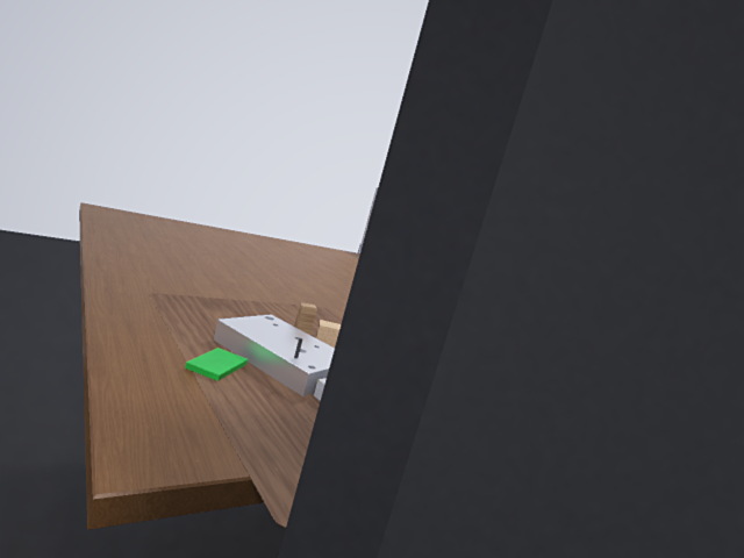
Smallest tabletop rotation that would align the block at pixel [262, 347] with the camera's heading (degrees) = 58
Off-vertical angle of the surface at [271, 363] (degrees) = 0
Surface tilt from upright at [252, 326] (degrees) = 90
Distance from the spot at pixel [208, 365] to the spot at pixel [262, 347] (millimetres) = 72
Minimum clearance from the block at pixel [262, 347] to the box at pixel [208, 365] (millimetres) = 8
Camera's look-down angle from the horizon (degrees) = 10
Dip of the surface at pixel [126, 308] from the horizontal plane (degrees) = 0
